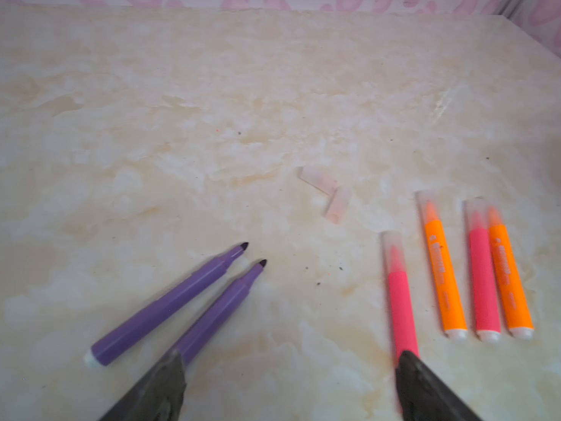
Query: Thinking about the purple pen @ <148, 318>, would the pink pen @ <475, 208> need to go farther away from the camera or closer to the camera to end up in the same spot?
Result: closer
Query: In the image, does the purple pen @ <148, 318> appear to the left of the gripper?
Result: yes
Query: In the wrist camera image, does the purple pen @ <148, 318> need to be moved right or left to be at the orange pen @ <447, 292>?
Result: right
Query: Please indicate whether the gripper jaws are to the right or left of the pink pen @ <475, 208> in the image.
Result: left
Query: Up or down in the image: which way must the pink pen @ <475, 208> move to reach the orange pen @ <447, 292>?
Result: down
Query: The purple pen @ <148, 318> won't move. To reach it, does the pink pen @ <475, 208> go up or down in the image?
Result: down
